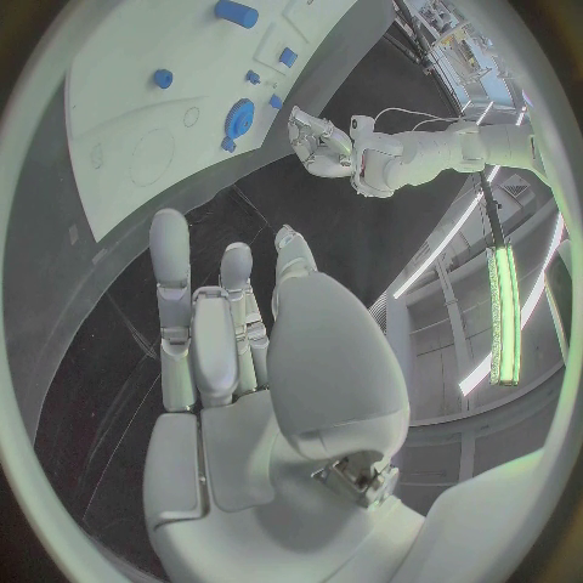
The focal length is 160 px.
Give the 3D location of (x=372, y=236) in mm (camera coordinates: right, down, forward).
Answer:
(598, -307, 1023)

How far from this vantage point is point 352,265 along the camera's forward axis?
1132 millimetres

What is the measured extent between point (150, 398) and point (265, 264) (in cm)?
75.8

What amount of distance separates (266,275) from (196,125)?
718 millimetres

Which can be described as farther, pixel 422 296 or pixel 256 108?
pixel 422 296

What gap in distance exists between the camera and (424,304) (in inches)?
88.03

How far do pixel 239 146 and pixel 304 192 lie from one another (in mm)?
701

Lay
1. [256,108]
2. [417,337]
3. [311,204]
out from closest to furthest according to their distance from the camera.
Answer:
[256,108] < [311,204] < [417,337]

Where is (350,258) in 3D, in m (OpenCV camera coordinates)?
(0.458, -0.190, 1.106)

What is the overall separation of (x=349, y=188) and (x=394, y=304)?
174.2cm

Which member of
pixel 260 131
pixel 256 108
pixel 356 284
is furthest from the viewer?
pixel 356 284

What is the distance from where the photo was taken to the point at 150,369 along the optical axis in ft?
1.65

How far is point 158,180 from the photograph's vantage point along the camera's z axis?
0.515 ft

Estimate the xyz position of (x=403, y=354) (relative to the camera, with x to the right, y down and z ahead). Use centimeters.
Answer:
(161.0, 68.9, 183.8)

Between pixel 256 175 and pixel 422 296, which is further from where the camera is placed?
pixel 422 296

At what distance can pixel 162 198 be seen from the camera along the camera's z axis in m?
0.19

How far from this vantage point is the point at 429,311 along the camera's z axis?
82.79 inches

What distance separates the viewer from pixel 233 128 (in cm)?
20.4

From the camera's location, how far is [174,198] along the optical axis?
0.723ft

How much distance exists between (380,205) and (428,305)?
227.2 centimetres

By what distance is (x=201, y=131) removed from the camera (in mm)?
166

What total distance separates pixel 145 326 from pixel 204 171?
0.59 meters

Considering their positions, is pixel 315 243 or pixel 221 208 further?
pixel 315 243
